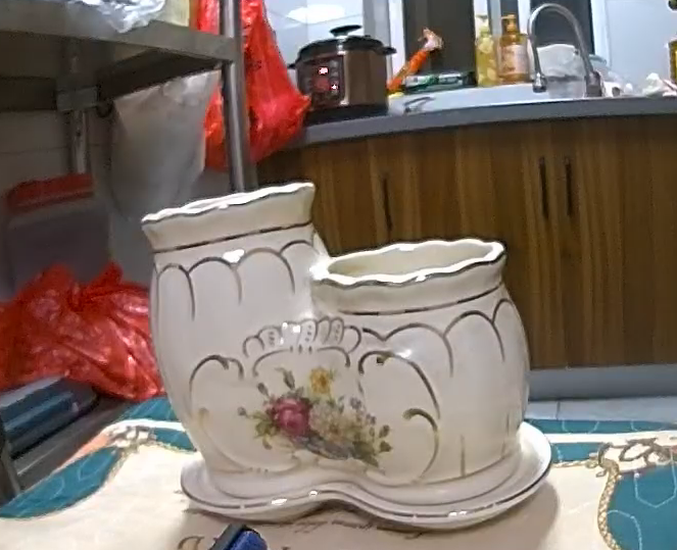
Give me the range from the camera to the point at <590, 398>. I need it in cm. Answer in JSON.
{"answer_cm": 154}
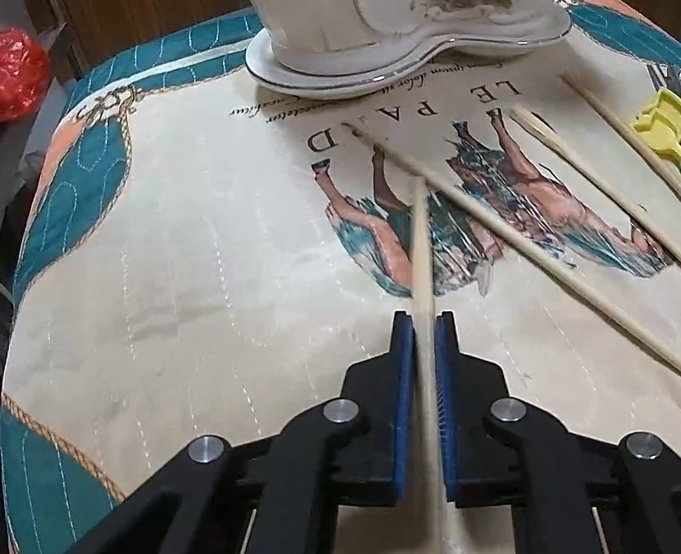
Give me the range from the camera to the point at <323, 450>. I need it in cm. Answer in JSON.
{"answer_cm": 7}
